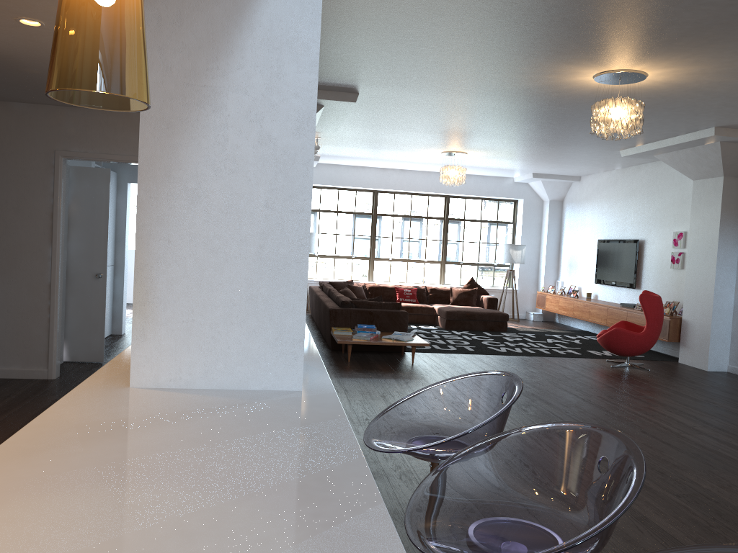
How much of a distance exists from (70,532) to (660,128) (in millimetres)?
7977

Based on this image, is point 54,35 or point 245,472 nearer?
point 54,35

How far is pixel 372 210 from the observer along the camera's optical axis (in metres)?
13.5

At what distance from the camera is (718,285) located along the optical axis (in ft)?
27.3

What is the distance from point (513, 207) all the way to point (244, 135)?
12314 mm

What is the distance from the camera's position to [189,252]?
7.33 ft

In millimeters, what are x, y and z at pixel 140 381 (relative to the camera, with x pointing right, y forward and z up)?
(-799, 2233, -369)

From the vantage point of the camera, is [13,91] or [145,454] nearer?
[145,454]

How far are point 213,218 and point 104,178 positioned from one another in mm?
4976

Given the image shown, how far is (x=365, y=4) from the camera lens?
167 inches

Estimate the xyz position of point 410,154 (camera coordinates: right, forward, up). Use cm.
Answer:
(71, 1097, 210)

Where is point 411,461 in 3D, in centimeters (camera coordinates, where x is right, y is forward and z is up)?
(28, 419, -122)

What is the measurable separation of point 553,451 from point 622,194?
34.6 ft

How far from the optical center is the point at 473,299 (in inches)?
480

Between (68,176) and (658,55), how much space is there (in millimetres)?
5576

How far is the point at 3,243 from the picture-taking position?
5.78m

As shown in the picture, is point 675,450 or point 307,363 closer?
point 307,363

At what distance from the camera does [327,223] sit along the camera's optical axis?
13332mm

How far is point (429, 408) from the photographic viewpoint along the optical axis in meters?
2.22

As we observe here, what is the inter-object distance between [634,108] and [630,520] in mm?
3531

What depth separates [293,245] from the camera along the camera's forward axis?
2289mm

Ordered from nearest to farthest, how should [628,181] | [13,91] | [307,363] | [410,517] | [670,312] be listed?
[410,517] → [307,363] → [13,91] → [670,312] → [628,181]

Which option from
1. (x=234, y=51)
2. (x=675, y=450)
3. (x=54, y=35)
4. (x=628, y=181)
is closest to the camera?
(x=54, y=35)
